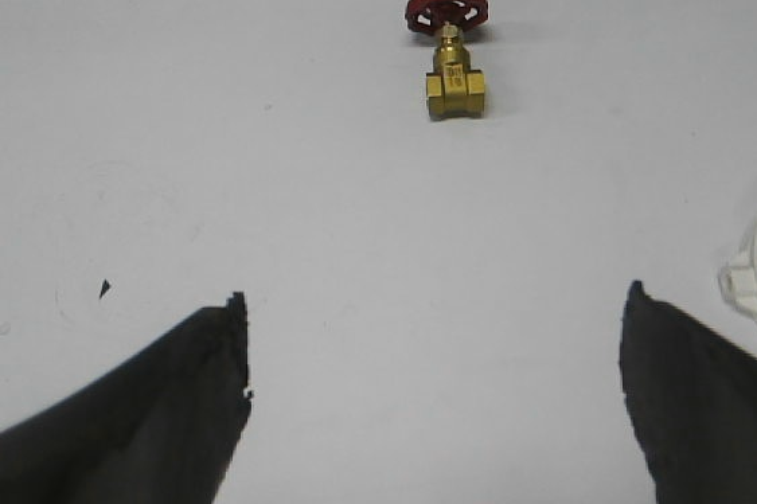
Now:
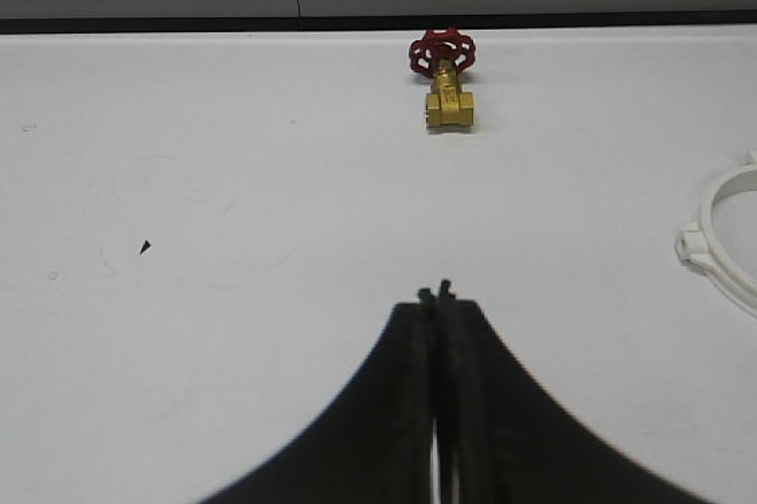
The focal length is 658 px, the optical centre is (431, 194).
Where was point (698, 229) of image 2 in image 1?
[749, 264]
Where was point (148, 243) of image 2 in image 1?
[108, 284]
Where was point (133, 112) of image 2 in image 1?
[81, 96]
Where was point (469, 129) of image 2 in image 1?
[480, 115]
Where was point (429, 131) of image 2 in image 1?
[432, 118]
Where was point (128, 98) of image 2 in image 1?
[74, 76]
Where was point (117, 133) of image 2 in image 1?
[64, 128]
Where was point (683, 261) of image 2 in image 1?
[727, 300]
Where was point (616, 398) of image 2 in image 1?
[637, 487]
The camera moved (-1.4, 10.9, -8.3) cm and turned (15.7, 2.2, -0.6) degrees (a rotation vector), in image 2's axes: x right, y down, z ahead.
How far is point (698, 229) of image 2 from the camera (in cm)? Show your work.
In image 1: (749, 264)
Lens distortion: small
Corrected for the turn = (749, 264) rotated by (-15.7, -2.2, 0.6) degrees = (738, 457)
Shift in y = 457 − 229 = 228 px
Pixels from centre = 457 − 194 = 263 px
Depth = (focal length × move down − pixels from centre × move ahead) ÷ shift = (658 × 10.9 − 263 × (-8.3)) ÷ 228 = (7172.2 − (-2182.9)) ÷ 228 = 9355.1 ÷ 228 = 41.0 cm
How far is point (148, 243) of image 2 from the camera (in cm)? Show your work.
In image 1: (108, 284)
Lens distortion: small
Corrected for the turn = (108, 284) rotated by (-15.7, -2.2, 0.6) degrees = (46, 480)
Shift in y = 480 − 243 = 237 px
Pixels from centre = 480 − 194 = 286 px
Depth = (focal length × move down − pixels from centre × move ahead) ÷ shift = (658 × 10.9 − 286 × (-8.3)) ÷ 237 = (7172.2 − (-2373.8)) ÷ 237 = 9546 ÷ 237 = 40.3 cm
